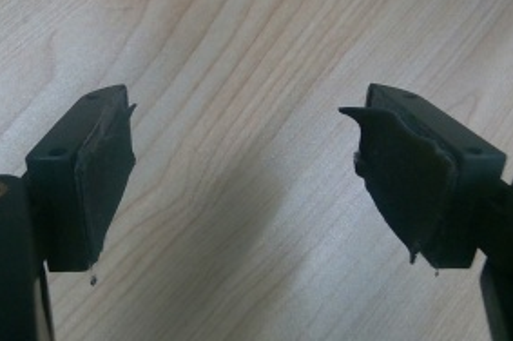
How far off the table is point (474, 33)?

Its height is 0.0 centimetres.

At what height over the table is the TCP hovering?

The tips are 3.5 centimetres up.

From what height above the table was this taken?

The camera is at 13.7 centimetres.

